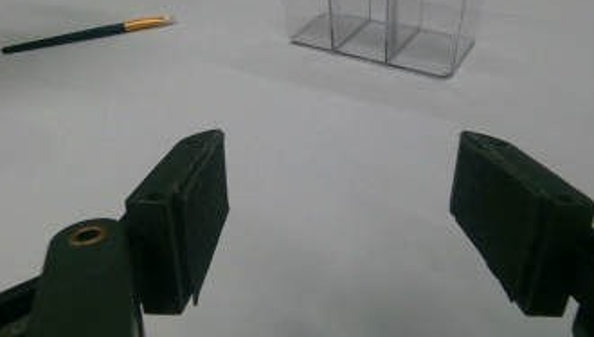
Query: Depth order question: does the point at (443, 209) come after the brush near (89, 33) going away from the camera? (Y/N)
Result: N.
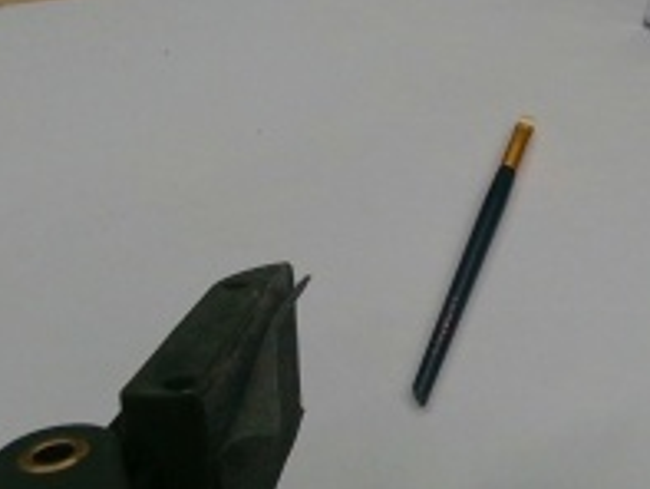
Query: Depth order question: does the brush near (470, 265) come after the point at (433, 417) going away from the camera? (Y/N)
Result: Y.
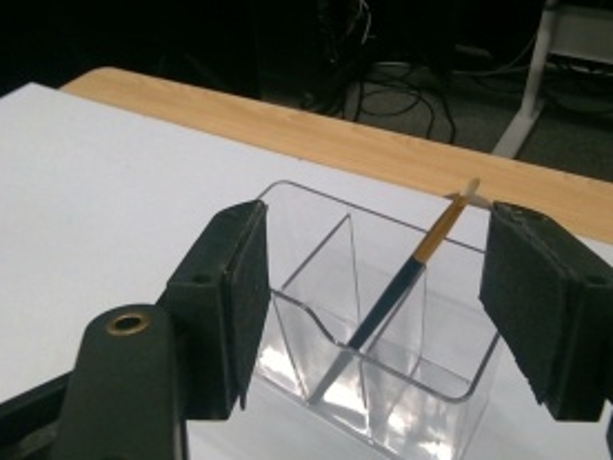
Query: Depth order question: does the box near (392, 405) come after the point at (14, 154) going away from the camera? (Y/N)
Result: N.
